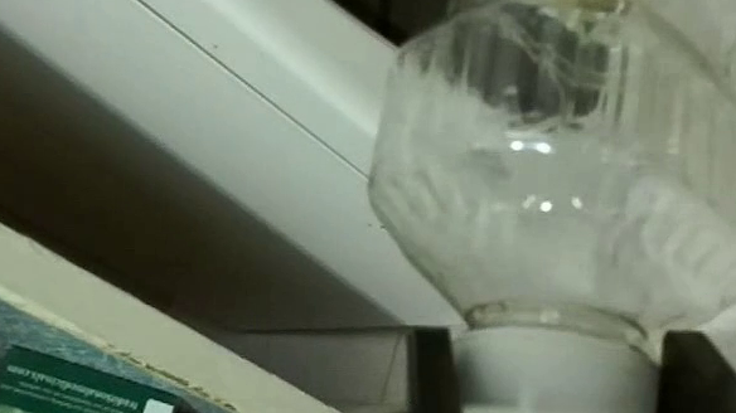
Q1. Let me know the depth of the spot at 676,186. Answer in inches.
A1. ~6.1 in

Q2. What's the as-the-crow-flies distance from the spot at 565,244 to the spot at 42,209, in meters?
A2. ~0.414 m

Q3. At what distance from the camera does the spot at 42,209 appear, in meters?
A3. ~0.510 m

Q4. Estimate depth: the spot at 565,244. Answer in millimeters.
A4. ~154 mm

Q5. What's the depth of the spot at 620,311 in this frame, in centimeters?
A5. ~15.8 cm

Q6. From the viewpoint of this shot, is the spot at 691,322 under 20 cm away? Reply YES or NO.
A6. YES

